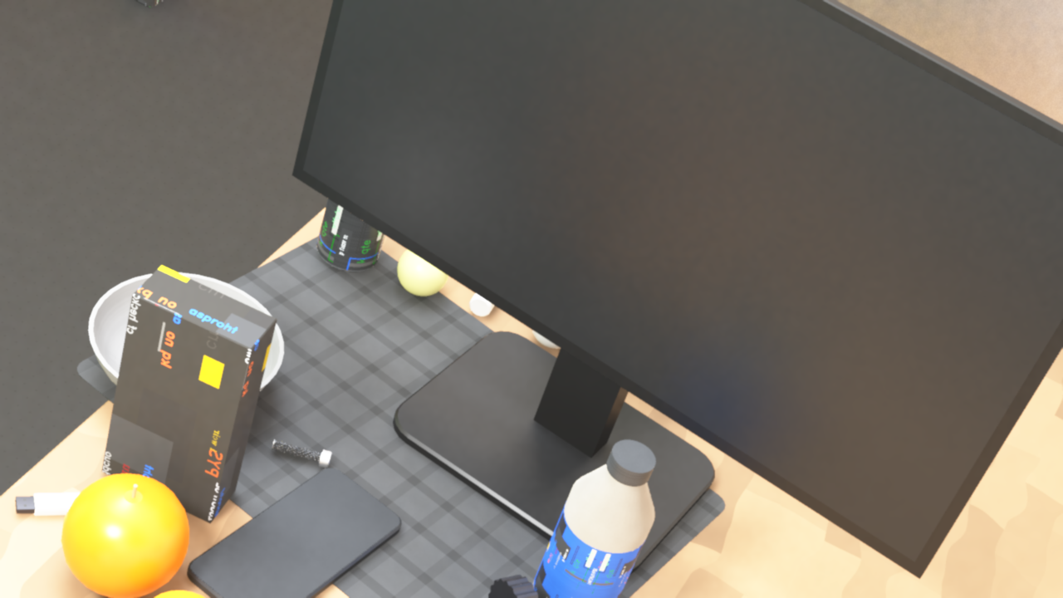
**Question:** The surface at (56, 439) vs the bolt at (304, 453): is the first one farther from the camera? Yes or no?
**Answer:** Yes.

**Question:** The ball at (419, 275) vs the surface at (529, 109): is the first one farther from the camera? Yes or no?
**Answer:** Yes.

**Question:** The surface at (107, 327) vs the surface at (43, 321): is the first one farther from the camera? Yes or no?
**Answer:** No.

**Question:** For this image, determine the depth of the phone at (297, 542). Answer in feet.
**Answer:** 4.0 ft.

